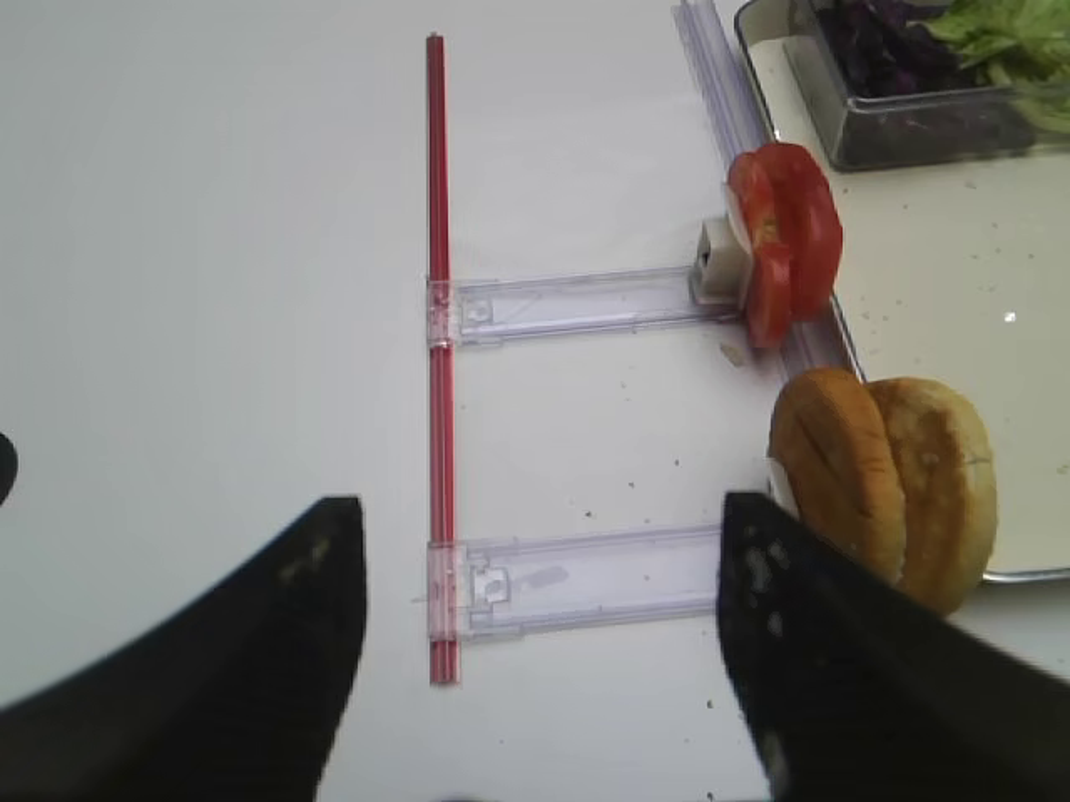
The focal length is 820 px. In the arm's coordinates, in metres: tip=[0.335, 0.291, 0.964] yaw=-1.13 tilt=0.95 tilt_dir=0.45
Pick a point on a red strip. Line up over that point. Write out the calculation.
Red strip: at (443, 650)
Going straight down, the gripper lands at: (543, 758)
Offset right in the picture ≈ -0.038 m
Offset up in the picture ≈ 0.038 m
Picture right, in the arm's axes = (cos(yaw), sin(yaw)) = (cos(-1.13), sin(-1.13)) = (0.427, -0.904)
Picture up, in the arm's axes = (-sin(yaw), cos(yaw)) = (0.904, 0.427)
Move = offset right × picture right + offset up × picture up = -0.038 × (0.427, -0.904) + 0.038 × (0.904, 0.427) = (0.018, 0.051) m
Target = tip + move = (0.335, 0.291) + (0.018, 0.051) = (0.353, 0.342) m
Distance to move = √(0.018² + 0.051²) = 0.054 m
Lined up before the move (within 0.02 m)? 0.054 ≥ 0.02, so no
